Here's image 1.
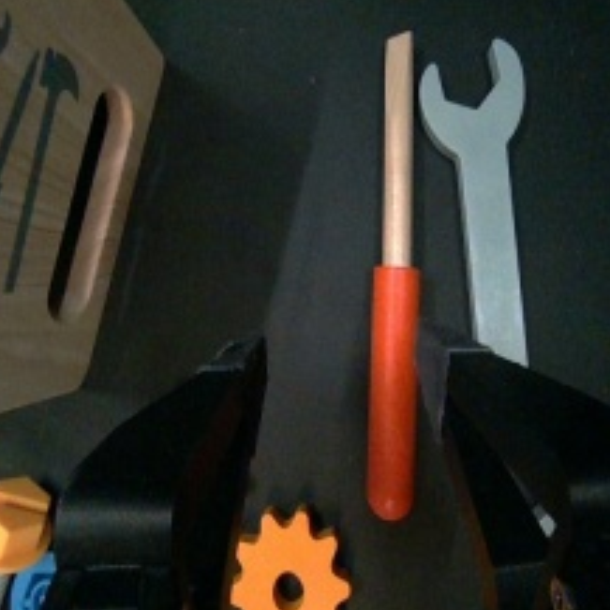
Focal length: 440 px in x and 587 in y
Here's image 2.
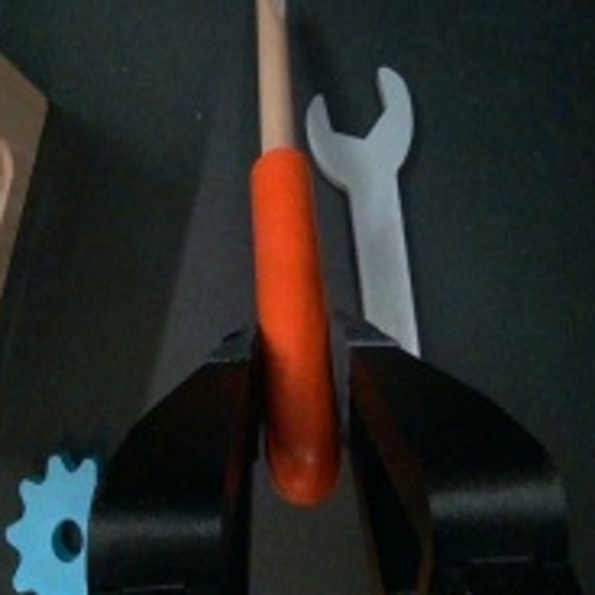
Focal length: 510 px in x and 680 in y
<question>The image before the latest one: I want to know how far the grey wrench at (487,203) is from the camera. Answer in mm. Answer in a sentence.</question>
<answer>Seen from the camera, the grey wrench at (487,203) lies at a depth of 157mm.</answer>
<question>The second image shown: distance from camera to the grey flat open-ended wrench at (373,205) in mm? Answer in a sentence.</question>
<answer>Along the camera's viewing axis, the grey flat open-ended wrench at (373,205) is 174mm out.</answer>
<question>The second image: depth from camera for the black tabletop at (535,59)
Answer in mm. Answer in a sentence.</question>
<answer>The camera is separated from the black tabletop at (535,59) by 179mm.</answer>
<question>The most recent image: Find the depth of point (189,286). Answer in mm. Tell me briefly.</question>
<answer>The distance from the camera to point (189,286) is 180mm.</answer>
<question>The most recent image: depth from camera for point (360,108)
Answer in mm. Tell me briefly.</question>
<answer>Point (360,108) sits 180mm from the camera.</answer>
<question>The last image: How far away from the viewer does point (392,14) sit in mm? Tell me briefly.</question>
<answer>Point (392,14) lies at roughly 182mm from the camera.</answer>
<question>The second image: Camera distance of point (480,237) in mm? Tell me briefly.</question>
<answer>Point (480,237) has a depth from the camera of 177mm.</answer>
